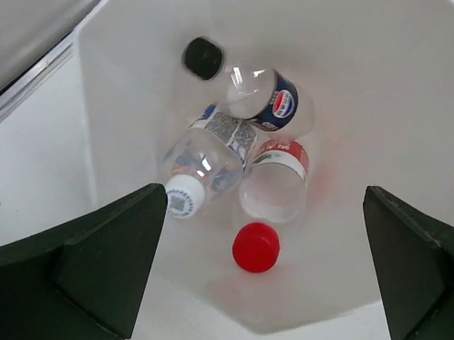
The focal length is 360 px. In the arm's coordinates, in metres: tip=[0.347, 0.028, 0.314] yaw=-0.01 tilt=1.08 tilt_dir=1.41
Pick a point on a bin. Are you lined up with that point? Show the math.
Bin: pixel (350, 22)
Going straight down, the gripper lands at: (208, 207)
Offset right in the image ≈ 0.079 m
Offset up in the image ≈ 0.128 m
Image right, in the arm's axes = (cos(yaw), sin(yaw)) = (cos(-0.01), sin(-0.01)) = (1.000, -0.010)
Image up, in the arm's axes = (-sin(yaw), cos(yaw)) = (0.010, 1.000)
Move = offset right × image right + offset up × image up = 0.079 × (1.000, -0.010) + 0.128 × (0.010, 1.000) = (0.080, 0.127) m
Goal = tip + move = (0.347, 0.028) + (0.080, 0.127) = (0.427, 0.155) m
Distance to move = √(0.080² + 0.127²) = 0.150 m
Lined up (within 0.02 m)? 0.150 ≥ 0.02, so no
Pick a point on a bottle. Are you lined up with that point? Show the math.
Bottle: pixel (206, 162)
Going straight down, the gripper lands at: (208, 207)
Offset right in the image ≈ -0.013 m
Offset up in the image ≈ 0.035 m
Image right, in the arm's axes = (cos(yaw), sin(yaw)) = (cos(-0.01), sin(-0.01)) = (1.000, -0.010)
Image up, in the arm's axes = (-sin(yaw), cos(yaw)) = (0.010, 1.000)
Move = offset right × image right + offset up × image up = -0.013 × (1.000, -0.010) + 0.035 × (0.010, 1.000) = (-0.013, 0.035) m
Goal = tip + move = (0.347, 0.028) + (-0.013, 0.035) = (0.334, 0.063) m
Distance to move = √((-0.013)² + 0.035²) = 0.037 m
Lined up (within 0.02 m)? 0.037 ≥ 0.02, so no
